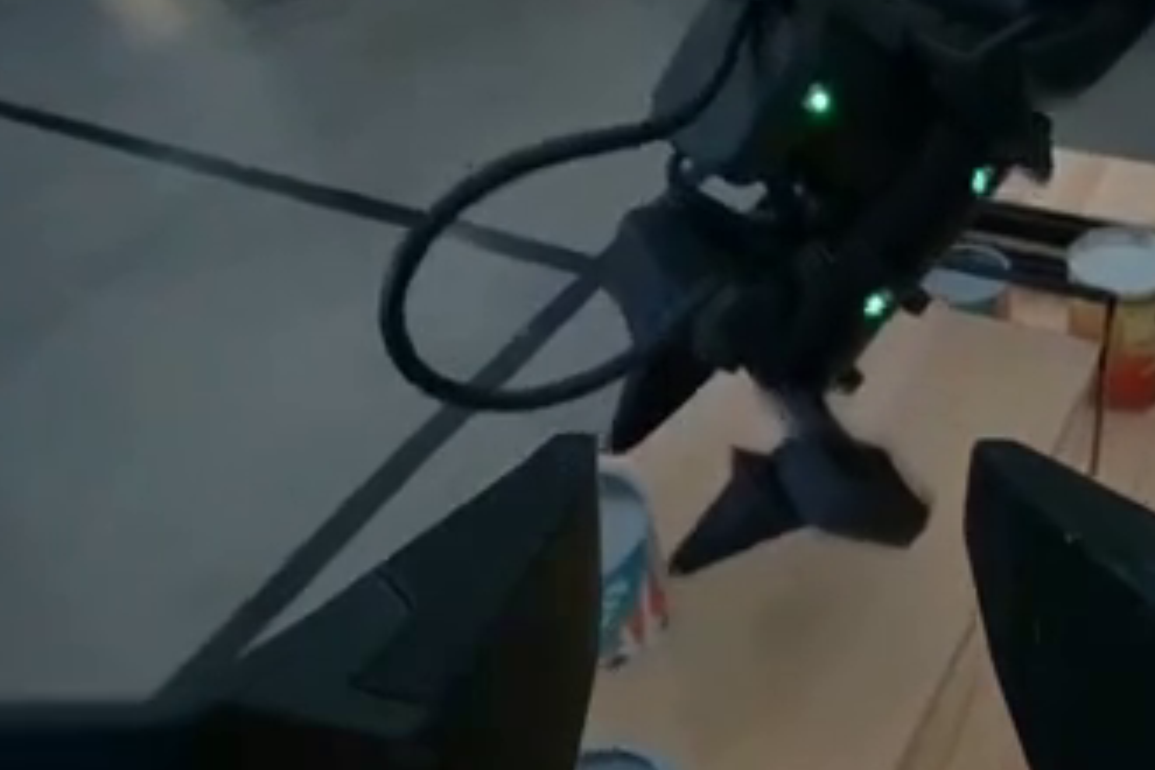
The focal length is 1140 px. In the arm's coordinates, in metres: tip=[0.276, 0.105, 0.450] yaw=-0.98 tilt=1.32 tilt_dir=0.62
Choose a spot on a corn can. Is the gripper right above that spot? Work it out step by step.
Corn can: pixel (631, 628)
Going straight down, the gripper lands: below the image
Error right in the image ≈ -0.079 m
Error up in the image ≈ 0.229 m
Image right, in the arm's axes = (cos(yaw), sin(yaw)) = (cos(-0.98), sin(-0.98)) = (0.557, -0.830)
Image up, in the arm's axes = (-sin(yaw), cos(yaw)) = (0.830, 0.557)
Move = error right · image right + error up · image up = -0.079 · (0.557, -0.830) + 0.229 · (0.830, 0.557) = (0.146, 0.193) m
Target = tip + move = (0.276, 0.105) + (0.146, 0.193) = (0.422, 0.298) m
Length of the move = √(0.146² + 0.193²) = 0.242 m
Lined up (within 0.02 m)? 0.242 ≥ 0.02, so no
